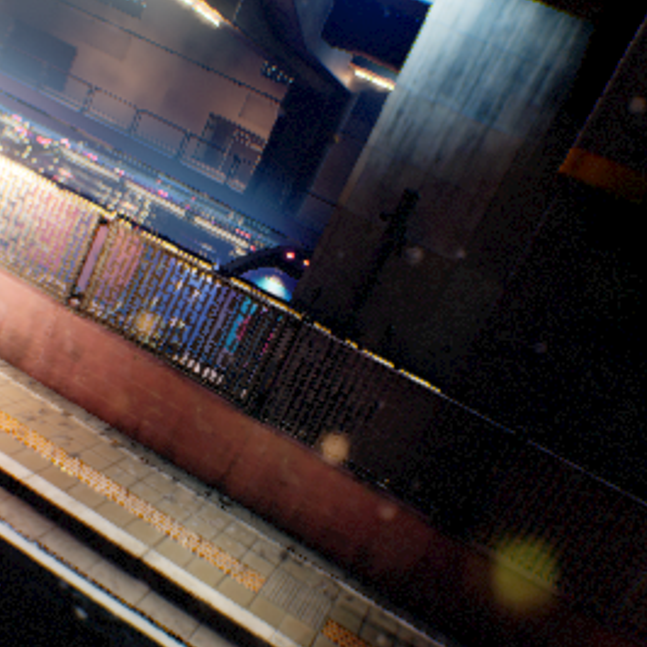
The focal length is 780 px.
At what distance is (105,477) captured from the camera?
7.85 meters

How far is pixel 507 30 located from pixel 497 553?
13.7m

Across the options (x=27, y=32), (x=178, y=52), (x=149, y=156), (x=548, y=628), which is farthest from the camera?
(x=27, y=32)

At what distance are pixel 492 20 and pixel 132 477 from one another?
47.1ft

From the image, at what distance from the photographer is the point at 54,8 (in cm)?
5614

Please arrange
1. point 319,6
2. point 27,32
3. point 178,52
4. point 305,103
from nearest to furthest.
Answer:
1. point 319,6
2. point 305,103
3. point 178,52
4. point 27,32

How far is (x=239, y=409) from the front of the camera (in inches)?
341

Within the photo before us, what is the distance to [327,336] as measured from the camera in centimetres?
829

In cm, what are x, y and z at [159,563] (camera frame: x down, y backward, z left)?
(222, -691, 154)

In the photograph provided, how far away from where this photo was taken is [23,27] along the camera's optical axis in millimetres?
58672

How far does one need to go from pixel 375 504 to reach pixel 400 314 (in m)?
11.3

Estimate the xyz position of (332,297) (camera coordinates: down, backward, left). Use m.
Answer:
(-0.57, -19.71, -0.09)

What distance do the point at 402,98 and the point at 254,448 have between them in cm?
1253

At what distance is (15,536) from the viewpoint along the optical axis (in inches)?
258

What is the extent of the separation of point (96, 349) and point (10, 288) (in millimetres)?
1346

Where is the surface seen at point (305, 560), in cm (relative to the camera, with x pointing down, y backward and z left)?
(259, -831, 24)

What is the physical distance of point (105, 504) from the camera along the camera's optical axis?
24.2 ft

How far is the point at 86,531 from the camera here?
695 centimetres

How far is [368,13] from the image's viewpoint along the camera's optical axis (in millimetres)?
30025

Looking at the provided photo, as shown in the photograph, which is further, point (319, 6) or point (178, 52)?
point (178, 52)

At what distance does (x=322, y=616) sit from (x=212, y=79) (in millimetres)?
50755

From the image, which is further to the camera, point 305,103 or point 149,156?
point 305,103
